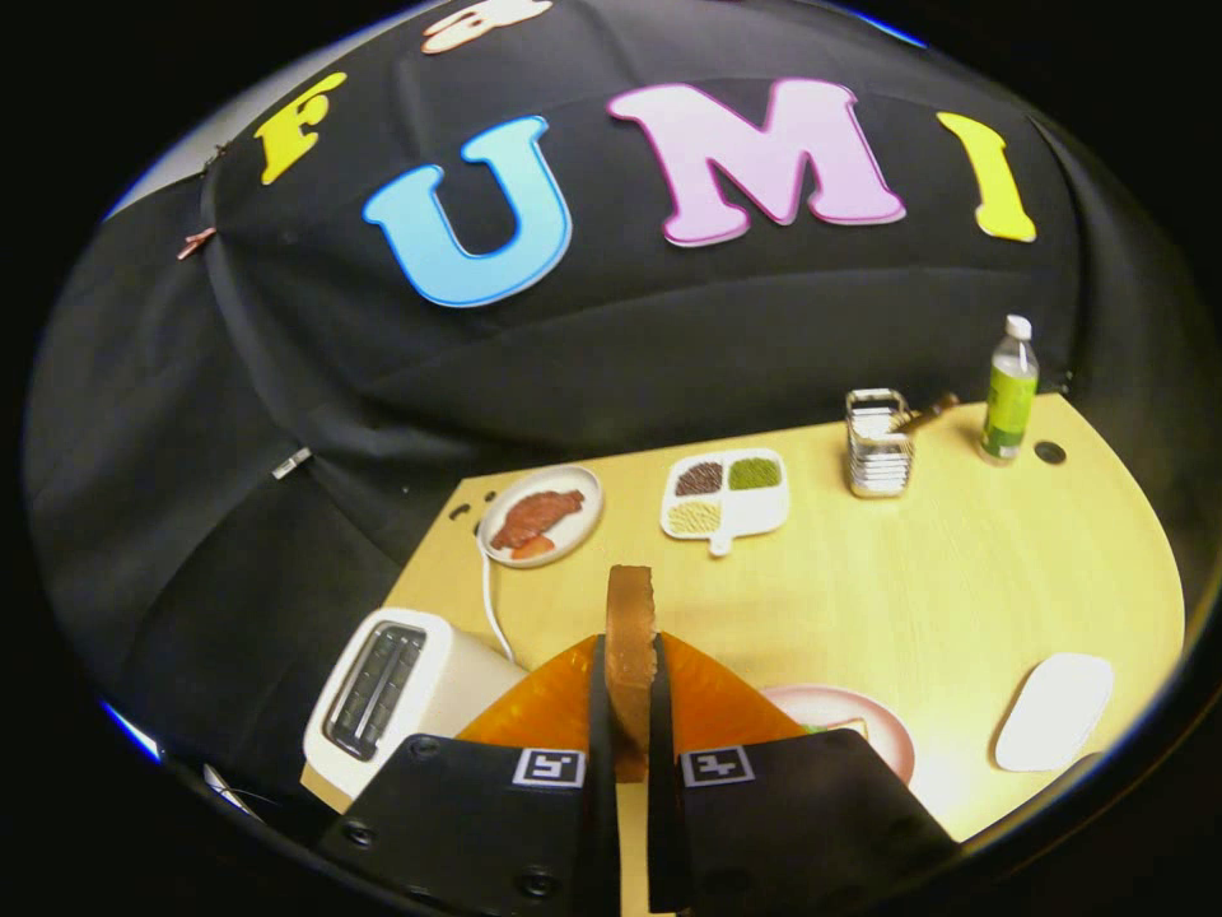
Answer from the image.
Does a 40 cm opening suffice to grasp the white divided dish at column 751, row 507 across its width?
yes
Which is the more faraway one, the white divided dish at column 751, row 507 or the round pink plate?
the white divided dish
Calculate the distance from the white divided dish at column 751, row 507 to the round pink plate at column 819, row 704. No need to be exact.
28 cm
